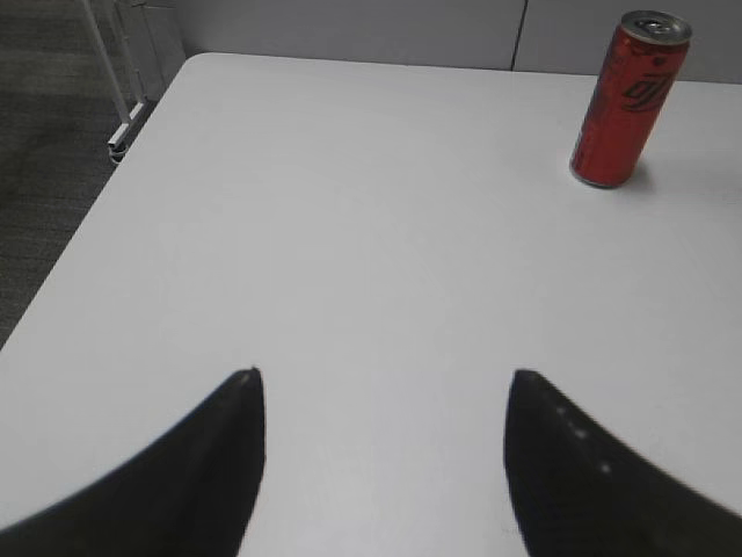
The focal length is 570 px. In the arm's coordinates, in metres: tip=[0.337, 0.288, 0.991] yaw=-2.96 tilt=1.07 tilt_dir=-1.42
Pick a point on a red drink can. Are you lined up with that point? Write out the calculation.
Red drink can: at (650, 43)
Spot straight below the gripper: below the image
Offset right in the image ≈ 0.206 m
Offset up in the image ≈ 0.352 m
Image right, in the arm's axes = (cos(yaw), sin(yaw)) = (cos(-2.96), sin(-2.96)) = (-0.984, -0.181)
Image up, in the arm's axes = (-sin(yaw), cos(yaw)) = (0.181, -0.984)
Move = offset right × image right + offset up × image up = 0.206 × (-0.984, -0.181) + 0.352 × (0.181, -0.984) = (-0.139, -0.384) m
New position = tip + move = (0.337, 0.288) + (-0.139, -0.384) = (0.198, -0.096) m
Length of the move = √((-0.139)² + (-0.384)²) = 0.408 m
Lined up (within 0.02 m)? 0.408 ≥ 0.02, so no
